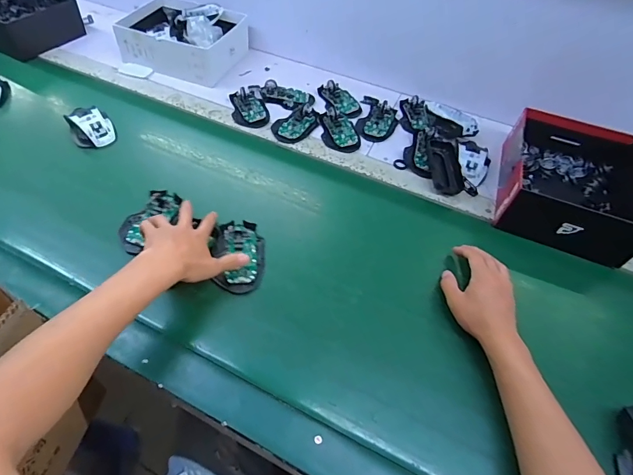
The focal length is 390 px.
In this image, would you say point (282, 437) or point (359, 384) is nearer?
point (282, 437)

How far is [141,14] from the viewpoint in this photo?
851 mm

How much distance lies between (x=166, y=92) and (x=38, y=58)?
332mm

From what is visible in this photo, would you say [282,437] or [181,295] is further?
[181,295]

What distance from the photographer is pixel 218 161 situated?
0.682m

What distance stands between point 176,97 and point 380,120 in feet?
1.400

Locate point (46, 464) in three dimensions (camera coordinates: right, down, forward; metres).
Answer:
(-0.403, 0.337, 0.571)

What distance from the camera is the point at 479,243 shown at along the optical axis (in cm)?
61.6

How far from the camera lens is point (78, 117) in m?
0.654

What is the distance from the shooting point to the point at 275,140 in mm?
731

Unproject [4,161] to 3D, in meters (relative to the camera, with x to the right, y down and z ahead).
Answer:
(-0.554, -0.134, 0.638)

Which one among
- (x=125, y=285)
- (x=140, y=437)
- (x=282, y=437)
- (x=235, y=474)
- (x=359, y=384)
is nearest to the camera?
(x=125, y=285)

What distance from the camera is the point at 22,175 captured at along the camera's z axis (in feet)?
2.053

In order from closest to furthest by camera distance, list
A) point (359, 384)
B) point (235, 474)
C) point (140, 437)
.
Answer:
point (359, 384), point (235, 474), point (140, 437)

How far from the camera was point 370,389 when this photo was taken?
484mm

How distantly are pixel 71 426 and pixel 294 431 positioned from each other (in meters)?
0.424

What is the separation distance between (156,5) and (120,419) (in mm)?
1062

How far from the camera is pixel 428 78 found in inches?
41.84

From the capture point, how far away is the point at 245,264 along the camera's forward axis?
21.04 inches

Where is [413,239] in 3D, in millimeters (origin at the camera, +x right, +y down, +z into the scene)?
(148, 2, 616)

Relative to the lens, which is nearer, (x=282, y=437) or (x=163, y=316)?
(x=282, y=437)

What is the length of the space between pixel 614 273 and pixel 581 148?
24.6 cm

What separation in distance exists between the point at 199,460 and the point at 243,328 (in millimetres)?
203
